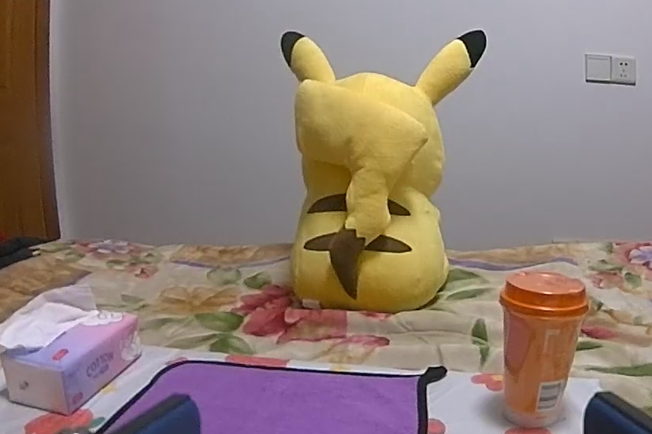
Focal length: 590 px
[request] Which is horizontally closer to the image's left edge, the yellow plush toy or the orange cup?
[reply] the yellow plush toy
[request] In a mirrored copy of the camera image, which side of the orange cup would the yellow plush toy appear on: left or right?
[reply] right
